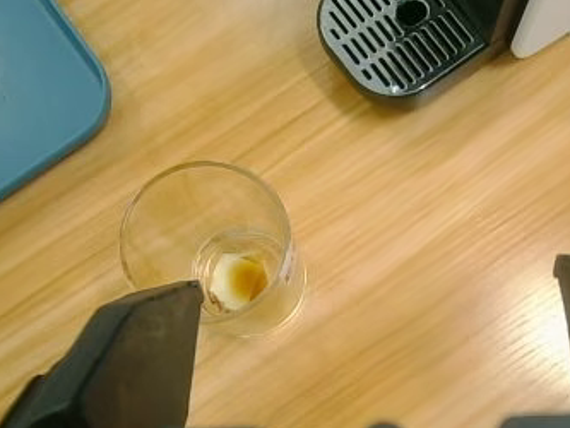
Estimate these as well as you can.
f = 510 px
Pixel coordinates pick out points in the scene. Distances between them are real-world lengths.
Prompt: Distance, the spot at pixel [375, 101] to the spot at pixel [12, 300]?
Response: 9.4 in

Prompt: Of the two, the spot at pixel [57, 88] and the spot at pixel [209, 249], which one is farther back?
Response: The spot at pixel [57, 88]

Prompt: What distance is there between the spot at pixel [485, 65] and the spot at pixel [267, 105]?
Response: 5.3 in

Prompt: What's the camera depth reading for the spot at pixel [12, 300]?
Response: 12.5 in

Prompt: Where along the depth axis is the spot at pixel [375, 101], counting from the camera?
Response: 12.4 in

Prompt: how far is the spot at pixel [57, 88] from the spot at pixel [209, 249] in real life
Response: 5.5 in

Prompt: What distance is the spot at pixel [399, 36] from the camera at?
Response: 12.2 in

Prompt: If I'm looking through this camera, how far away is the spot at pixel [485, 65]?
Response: 12.7 in

